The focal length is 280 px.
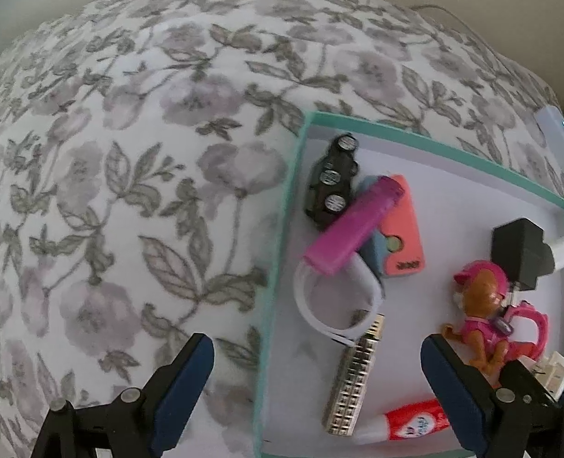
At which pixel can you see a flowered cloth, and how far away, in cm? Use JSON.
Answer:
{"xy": [109, 174], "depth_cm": 20.9}

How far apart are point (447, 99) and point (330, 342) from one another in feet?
0.862

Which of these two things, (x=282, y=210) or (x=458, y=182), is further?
(x=458, y=182)

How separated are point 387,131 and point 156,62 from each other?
0.802 feet

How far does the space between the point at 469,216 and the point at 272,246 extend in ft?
0.535

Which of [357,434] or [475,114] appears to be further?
[475,114]

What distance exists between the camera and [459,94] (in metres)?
0.243

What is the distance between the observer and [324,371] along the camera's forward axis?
0.165 meters

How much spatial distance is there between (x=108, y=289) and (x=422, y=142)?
0.852ft

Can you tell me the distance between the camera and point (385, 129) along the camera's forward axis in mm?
189

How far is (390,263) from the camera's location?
0.164m

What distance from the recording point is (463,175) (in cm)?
20.8

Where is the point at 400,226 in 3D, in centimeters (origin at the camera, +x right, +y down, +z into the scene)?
(7.6, -0.3, 17.3)

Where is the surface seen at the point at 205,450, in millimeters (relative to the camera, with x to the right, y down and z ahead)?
(-59, 150, 147)

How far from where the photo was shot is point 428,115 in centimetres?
23.1

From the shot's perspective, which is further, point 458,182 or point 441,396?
point 458,182

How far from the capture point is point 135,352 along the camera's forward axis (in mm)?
168

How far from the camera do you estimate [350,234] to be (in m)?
0.151
